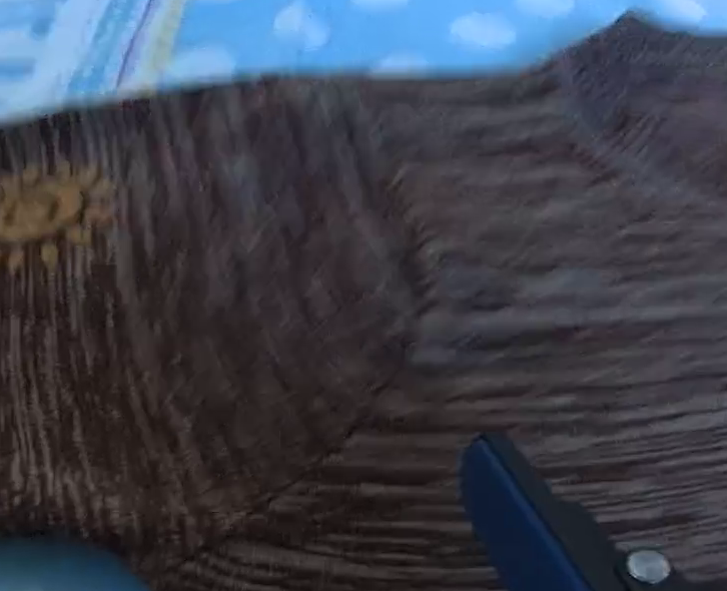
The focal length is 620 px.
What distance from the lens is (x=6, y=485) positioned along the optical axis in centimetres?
11.6

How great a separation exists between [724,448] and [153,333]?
0.159m

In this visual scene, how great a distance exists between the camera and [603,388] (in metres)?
0.154

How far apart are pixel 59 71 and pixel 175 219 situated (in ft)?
0.397

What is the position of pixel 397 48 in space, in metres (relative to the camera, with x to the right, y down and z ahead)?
(0.018, -0.106, 0.253)

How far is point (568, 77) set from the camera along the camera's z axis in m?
0.223

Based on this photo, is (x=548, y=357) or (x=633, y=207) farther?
(x=633, y=207)

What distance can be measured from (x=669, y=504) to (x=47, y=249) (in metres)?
0.189

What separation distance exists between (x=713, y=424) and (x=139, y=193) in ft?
0.614

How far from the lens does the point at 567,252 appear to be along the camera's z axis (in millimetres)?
181

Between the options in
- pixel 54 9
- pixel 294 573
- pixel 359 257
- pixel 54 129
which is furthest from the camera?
pixel 54 9

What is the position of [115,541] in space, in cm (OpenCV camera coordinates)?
(-4.9, 5.2, 11.3)

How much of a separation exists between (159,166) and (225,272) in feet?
0.177

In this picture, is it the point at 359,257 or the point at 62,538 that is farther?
the point at 359,257

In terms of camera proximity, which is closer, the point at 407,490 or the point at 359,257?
the point at 407,490

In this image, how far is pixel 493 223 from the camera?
0.186m

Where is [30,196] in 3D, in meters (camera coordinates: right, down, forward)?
(-0.110, -0.033, 0.181)

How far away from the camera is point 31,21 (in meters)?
0.264

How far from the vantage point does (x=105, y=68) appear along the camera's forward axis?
236 millimetres

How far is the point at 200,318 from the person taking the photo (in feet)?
0.520

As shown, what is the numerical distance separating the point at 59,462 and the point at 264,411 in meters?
0.051

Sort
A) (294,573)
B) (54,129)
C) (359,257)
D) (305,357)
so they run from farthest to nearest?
(54,129) > (359,257) > (305,357) > (294,573)

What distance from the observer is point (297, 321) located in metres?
0.161
